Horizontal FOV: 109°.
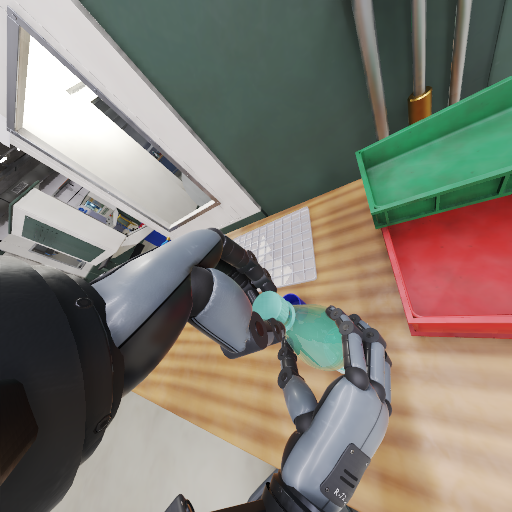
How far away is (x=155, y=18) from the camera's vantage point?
47.9 cm

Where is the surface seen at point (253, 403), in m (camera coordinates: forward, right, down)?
(0.458, -0.006, 0.374)

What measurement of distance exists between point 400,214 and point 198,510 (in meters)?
1.96

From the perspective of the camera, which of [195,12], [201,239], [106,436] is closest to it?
[201,239]

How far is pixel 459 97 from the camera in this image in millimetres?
474

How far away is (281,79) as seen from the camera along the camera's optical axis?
21.54 inches

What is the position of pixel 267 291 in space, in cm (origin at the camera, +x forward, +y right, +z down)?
(18.1, 1.2, 3.6)

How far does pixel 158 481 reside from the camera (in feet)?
4.55

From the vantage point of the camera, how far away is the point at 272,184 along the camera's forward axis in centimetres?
86.6

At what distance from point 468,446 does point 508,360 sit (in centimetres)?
13.7

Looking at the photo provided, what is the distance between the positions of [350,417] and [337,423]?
11 millimetres

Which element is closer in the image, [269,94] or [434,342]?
[434,342]

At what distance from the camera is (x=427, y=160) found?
373 millimetres

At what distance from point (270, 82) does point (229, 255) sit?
0.68m

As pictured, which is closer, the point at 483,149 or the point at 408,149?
the point at 483,149

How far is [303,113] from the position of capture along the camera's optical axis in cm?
61.2

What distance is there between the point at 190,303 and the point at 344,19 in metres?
0.74

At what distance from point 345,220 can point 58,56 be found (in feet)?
3.32

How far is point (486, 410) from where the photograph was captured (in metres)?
0.26

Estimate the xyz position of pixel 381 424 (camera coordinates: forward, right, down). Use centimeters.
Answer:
(14.9, 10.4, 13.9)

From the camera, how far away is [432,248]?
0.39m

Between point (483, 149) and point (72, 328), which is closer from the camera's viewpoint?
point (72, 328)

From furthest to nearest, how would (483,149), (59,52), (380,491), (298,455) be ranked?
(59,52) > (483,149) > (380,491) > (298,455)
